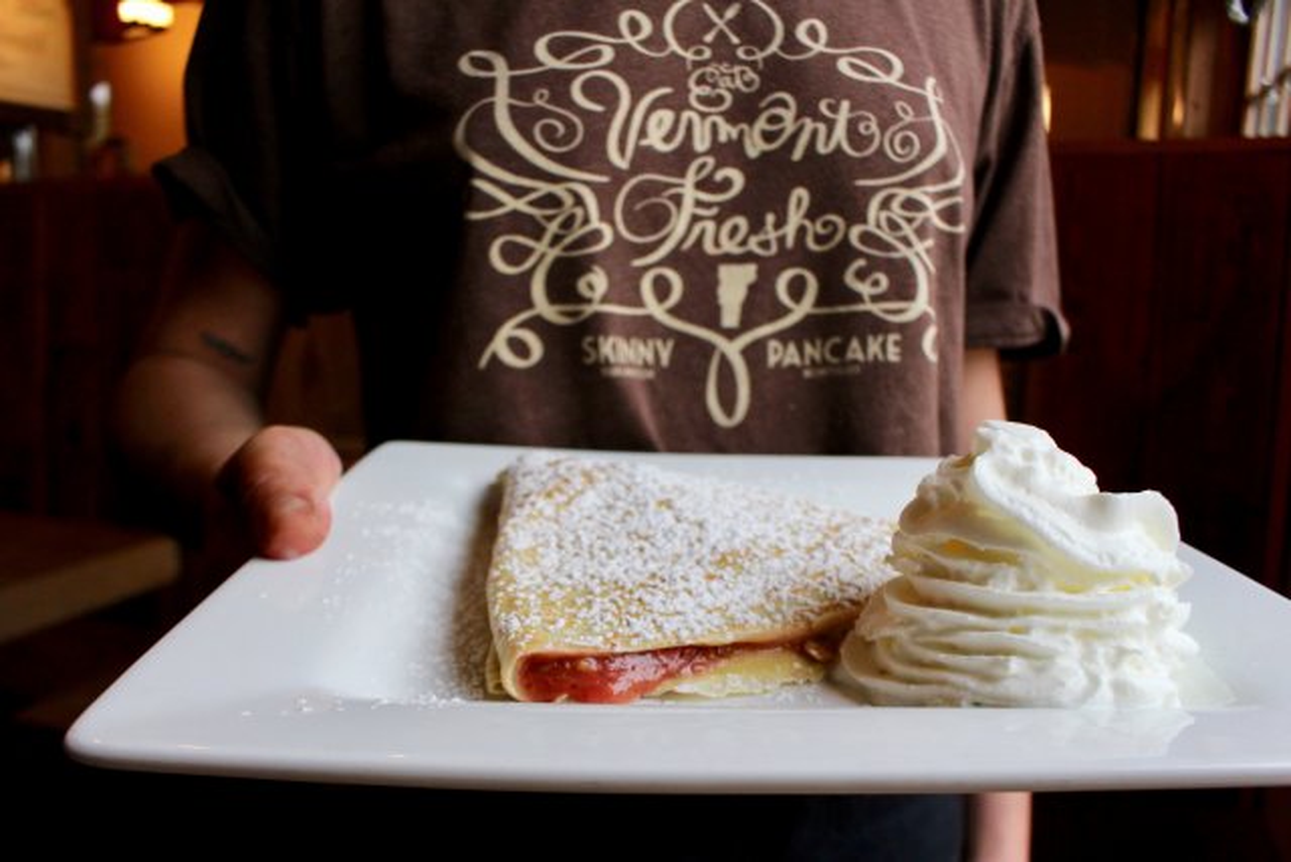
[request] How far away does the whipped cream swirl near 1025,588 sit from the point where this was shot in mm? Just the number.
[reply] 421
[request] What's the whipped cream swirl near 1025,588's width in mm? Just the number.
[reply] 89
